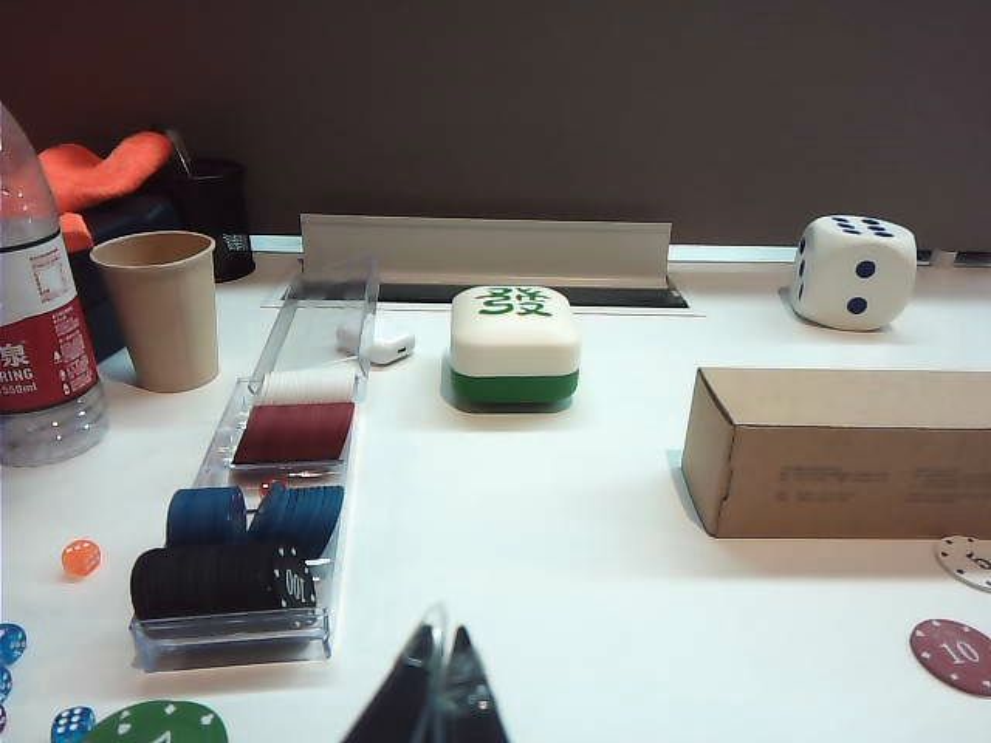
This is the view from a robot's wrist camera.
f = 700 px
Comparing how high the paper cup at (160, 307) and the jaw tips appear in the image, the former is higher.
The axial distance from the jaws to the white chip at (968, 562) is 7.9 in.
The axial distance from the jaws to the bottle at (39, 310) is 10.8 in.
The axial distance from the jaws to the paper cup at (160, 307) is 13.7 in.
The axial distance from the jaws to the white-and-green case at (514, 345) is 13.2 in.
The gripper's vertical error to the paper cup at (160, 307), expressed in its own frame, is 4.0 in down.
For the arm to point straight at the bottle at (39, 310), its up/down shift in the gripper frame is 2.8 in down.
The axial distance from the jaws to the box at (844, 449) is 8.6 in.
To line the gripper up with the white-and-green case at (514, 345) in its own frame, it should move 0.4 in to the right and 4.8 in down.
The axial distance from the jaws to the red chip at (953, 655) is 5.5 in.
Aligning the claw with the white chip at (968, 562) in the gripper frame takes 9.3 in to the right and 6.8 in down.
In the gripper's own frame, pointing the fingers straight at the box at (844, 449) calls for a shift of 6.7 in to the right and 4.7 in down.
